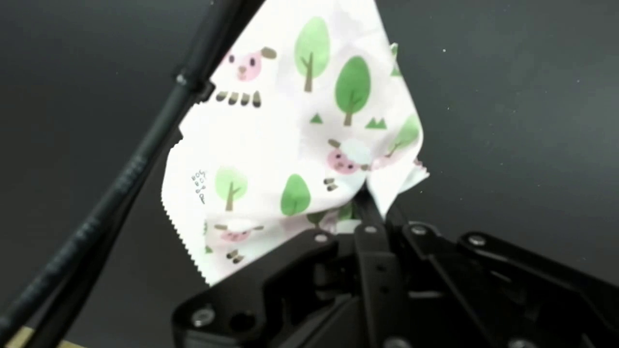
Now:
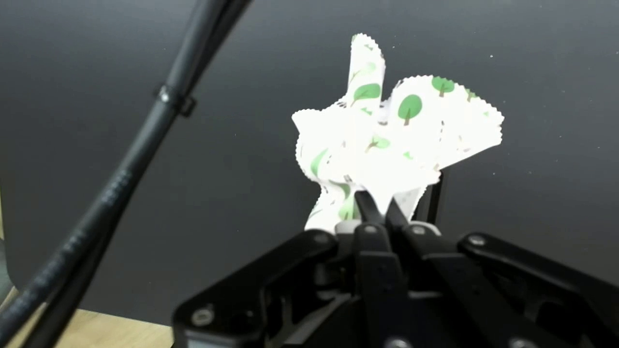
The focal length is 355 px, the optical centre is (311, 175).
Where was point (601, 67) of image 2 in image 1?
[558, 94]
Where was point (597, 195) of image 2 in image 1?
[527, 240]
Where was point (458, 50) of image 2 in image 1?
[408, 35]
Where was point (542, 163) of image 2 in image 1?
[476, 190]
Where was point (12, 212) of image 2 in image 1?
out of view
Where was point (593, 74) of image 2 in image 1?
[548, 99]
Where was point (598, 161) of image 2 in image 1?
[535, 201]
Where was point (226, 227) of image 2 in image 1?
[82, 193]
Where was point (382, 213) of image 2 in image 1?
on the gripper
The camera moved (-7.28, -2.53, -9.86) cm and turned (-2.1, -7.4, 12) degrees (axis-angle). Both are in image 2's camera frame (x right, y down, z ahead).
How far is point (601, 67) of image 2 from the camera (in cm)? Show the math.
In image 1: (558, 94)
Lens distortion: small
Without the rotation = (558, 94) rotated by (2.1, 7.4, -12) degrees = (609, 10)
Shift in y = 10 − 67 = -57 px
Pixels from centre = 10 − 175 = -165 px
Depth = (focal length × move down − pixels from centre × move ahead) ÷ shift = (355 × (-2.53) − (-165) × (-9.86)) ÷ (-57) = (-898.15 − 1626.9) ÷ (-57) = -2525.05 ÷ (-57) = 44.3 cm
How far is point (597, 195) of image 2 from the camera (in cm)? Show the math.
In image 1: (527, 240)
Lens distortion: small
Without the rotation = (527, 240) rotated by (2.1, 7.4, -12) degrees = (603, 177)
Shift in y = 177 − 195 = -18 px
Pixels from centre = 177 − 175 = 2 px
Depth = (focal length × move down − pixels from centre × move ahead) ÷ shift = (355 × (-2.53) − 2 × (-9.86)) ÷ (-18) = (-898.15 − (-19.72)) ÷ (-18) = -878.43 ÷ (-18) = 48.8 cm
